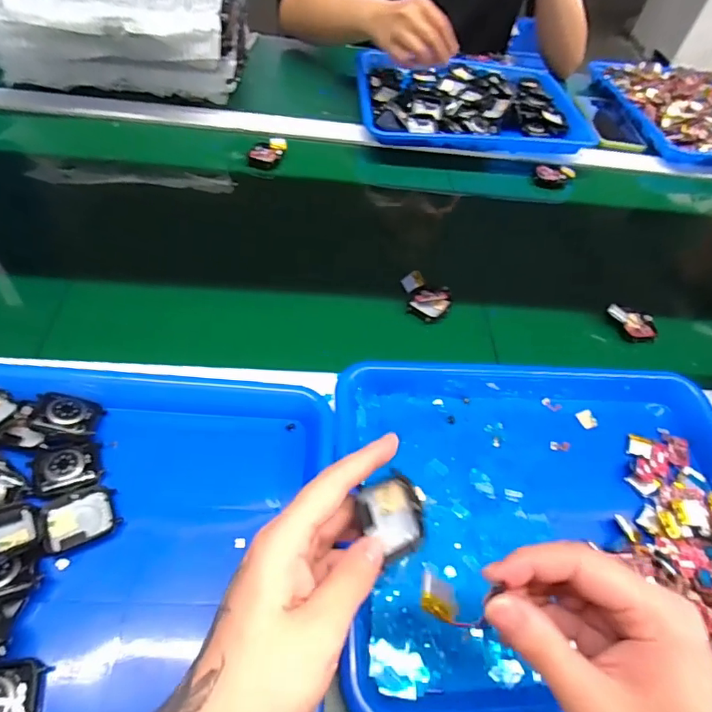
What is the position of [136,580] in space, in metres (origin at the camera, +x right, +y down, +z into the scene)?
(-0.143, 0.146, 0.319)

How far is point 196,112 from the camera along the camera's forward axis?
0.684 metres

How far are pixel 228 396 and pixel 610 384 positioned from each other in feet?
1.192

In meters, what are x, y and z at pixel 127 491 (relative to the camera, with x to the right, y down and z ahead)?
(-0.161, 0.095, 0.344)

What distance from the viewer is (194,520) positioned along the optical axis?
345 mm

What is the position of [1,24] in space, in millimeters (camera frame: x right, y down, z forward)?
(-405, -379, 560)

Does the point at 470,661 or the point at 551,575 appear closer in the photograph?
the point at 551,575

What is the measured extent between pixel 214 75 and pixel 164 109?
0.091 m

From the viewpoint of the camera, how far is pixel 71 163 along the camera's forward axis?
0.712 meters

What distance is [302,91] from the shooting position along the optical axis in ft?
2.408

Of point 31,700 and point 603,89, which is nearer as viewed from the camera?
point 31,700

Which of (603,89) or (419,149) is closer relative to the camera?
(419,149)

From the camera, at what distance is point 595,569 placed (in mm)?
216

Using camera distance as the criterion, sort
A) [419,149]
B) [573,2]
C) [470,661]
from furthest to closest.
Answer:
[573,2] → [419,149] → [470,661]

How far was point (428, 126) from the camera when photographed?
0.657 metres

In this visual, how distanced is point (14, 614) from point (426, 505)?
266 mm

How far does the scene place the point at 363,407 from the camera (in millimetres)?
406

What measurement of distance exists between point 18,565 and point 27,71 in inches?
23.75

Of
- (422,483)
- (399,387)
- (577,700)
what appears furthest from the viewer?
(399,387)

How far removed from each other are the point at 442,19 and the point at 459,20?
12.58 inches

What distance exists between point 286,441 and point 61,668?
191 millimetres

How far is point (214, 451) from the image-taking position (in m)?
0.377

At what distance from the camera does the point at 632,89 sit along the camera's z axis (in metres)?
0.819
